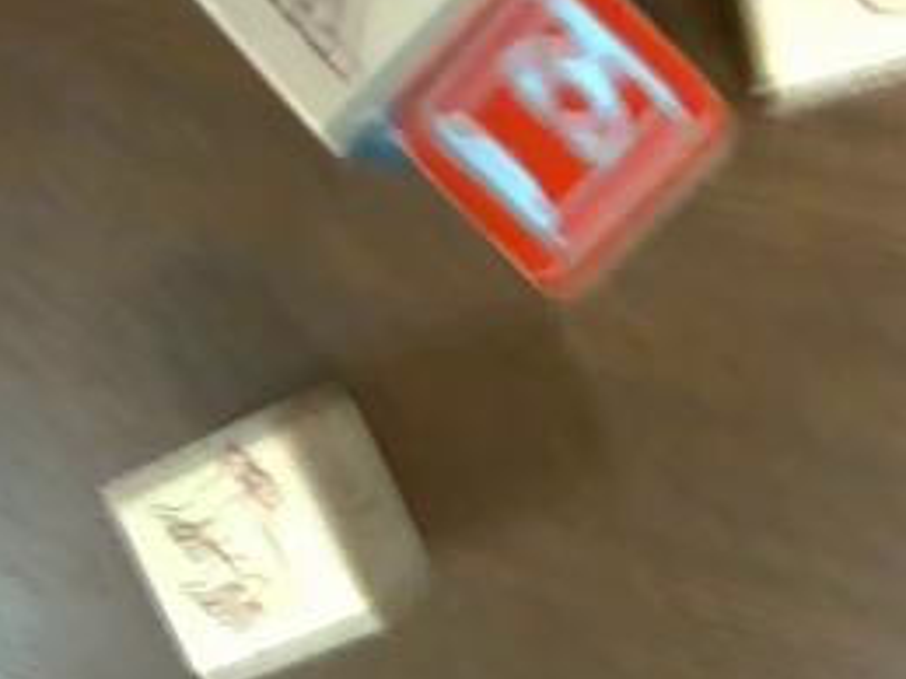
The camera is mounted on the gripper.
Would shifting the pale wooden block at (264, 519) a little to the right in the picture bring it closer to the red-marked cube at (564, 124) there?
yes

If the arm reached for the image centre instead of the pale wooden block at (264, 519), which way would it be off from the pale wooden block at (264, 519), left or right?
right

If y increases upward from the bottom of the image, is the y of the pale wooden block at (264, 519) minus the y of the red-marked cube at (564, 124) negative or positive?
negative

